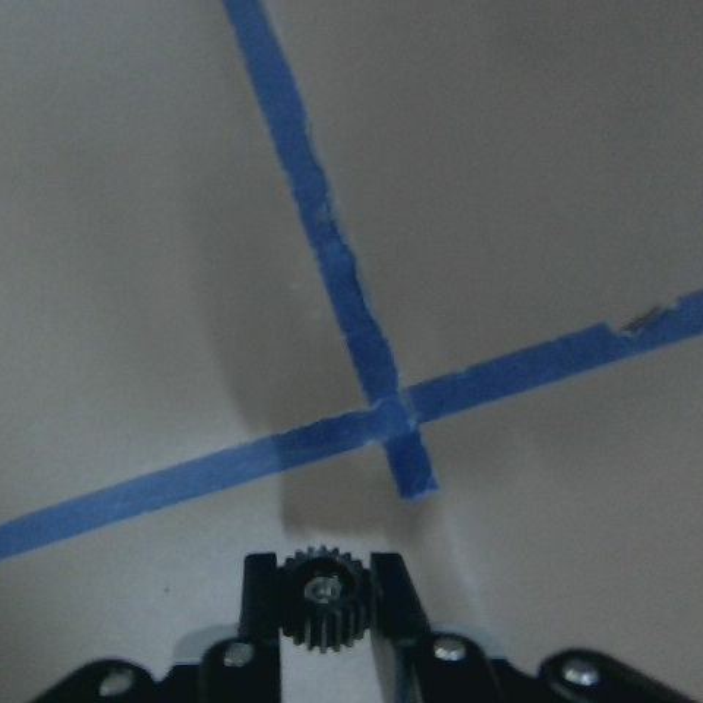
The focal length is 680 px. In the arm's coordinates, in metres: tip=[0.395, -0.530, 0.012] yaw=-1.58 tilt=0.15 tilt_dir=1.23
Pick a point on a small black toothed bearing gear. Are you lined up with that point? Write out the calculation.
Small black toothed bearing gear: pixel (325, 585)
Spot straight below the gripper: (322, 596)
Gap right in the picture ≈ 0.001 m
Gap up in the picture ≈ 0.006 m
Picture right, in the arm's axes = (cos(yaw), sin(yaw)) = (cos(-1.58), sin(-1.58)) = (-0.009, -1.000)
Picture up, in the arm's axes = (-sin(yaw), cos(yaw)) = (1.000, -0.009)
Move = gap right * picture right + gap up * picture up = 0.001 * (-0.009, -1.000) + 0.006 * (1.000, -0.009) = (0.006, -0.001) m
Goal = tip + move = (0.395, -0.530) + (0.006, -0.001) = (0.401, -0.531) m
Distance to move = sqrt(0.006^2 + (-0.001)^2) = 0.006 m
Lined up (within 0.02 m)? 0.006 < 0.02, so yes
